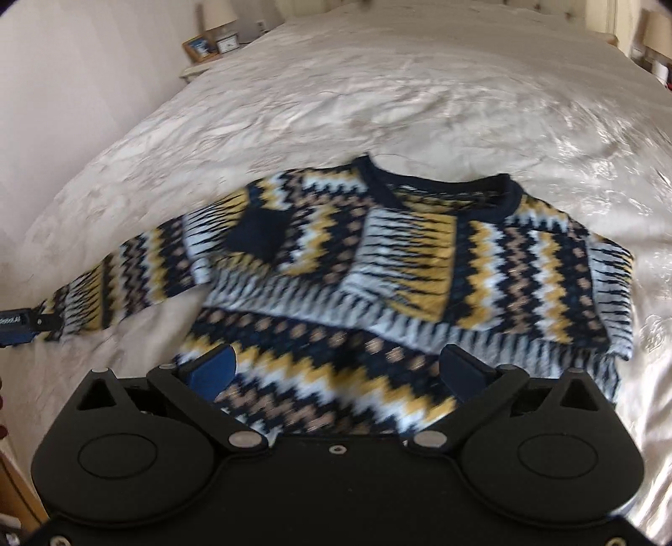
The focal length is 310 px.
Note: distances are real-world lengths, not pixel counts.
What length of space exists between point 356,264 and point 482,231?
0.124 meters

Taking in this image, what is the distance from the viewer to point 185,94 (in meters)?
0.693

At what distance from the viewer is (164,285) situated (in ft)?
1.003

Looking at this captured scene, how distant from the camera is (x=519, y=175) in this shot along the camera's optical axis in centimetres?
31.9

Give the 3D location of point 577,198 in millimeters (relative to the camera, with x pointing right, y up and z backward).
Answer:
(282, 94, -285)

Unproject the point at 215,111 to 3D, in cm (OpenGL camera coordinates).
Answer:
(-27.2, 36.2, -57.3)

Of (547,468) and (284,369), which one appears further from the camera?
(284,369)

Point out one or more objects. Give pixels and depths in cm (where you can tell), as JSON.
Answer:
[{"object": "cream bedspread", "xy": [378, 96], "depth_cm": 49.2}, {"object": "lamp", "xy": [218, 13]}, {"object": "chest", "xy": [407, 256], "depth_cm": 27.0}]

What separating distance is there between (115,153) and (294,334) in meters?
0.663

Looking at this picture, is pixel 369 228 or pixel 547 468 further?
pixel 369 228

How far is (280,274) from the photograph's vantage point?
28.4 cm

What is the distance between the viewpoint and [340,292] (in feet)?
0.861

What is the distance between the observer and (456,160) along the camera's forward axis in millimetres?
351

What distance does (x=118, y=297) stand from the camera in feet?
1.007

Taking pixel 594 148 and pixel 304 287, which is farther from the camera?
pixel 594 148

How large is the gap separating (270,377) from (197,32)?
1.955 metres

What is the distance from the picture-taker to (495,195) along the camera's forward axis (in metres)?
0.294

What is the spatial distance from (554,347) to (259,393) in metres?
0.231
